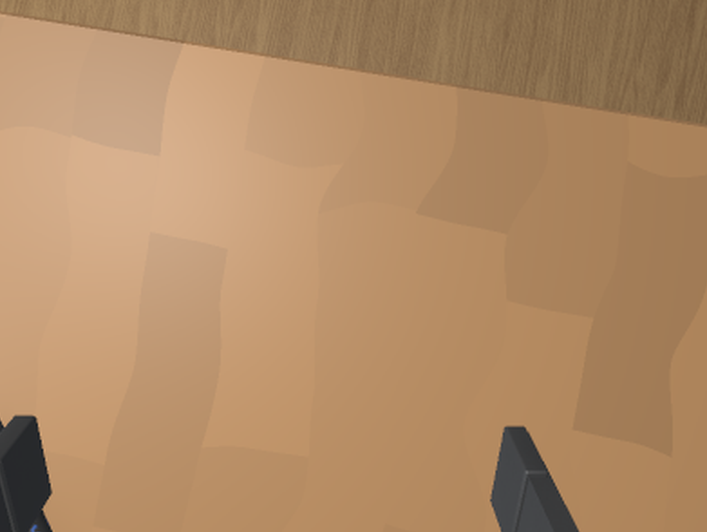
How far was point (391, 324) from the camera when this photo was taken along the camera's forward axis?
0.689 feet

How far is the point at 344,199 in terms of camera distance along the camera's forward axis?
21.3 cm

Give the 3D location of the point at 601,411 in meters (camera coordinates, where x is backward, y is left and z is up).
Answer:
(-0.208, -0.092, -0.054)

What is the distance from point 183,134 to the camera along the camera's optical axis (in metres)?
0.214

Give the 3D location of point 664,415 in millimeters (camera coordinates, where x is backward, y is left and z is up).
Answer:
(-208, -115, -55)

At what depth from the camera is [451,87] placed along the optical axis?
21.6 cm

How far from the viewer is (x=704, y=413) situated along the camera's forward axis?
209mm

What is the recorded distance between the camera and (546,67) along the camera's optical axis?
91.4cm

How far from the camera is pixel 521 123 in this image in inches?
8.46

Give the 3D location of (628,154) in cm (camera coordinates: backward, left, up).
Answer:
(-21.4, -10.4, 4.2)

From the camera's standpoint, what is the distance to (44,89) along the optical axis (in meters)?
0.215

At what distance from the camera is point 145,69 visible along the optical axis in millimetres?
216
